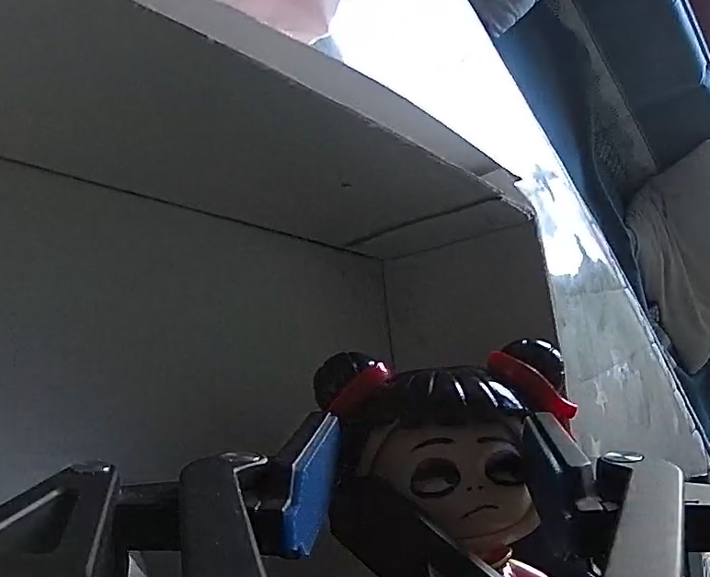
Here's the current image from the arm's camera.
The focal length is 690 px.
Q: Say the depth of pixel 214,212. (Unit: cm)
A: approx. 19.4cm
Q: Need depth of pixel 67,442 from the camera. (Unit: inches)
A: approx. 5.8in
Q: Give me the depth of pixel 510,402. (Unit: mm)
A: approx. 153mm
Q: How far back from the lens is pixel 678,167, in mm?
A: approx. 1755mm
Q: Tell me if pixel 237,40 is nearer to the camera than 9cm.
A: nope
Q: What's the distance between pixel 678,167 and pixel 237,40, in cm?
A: approx. 190.2cm
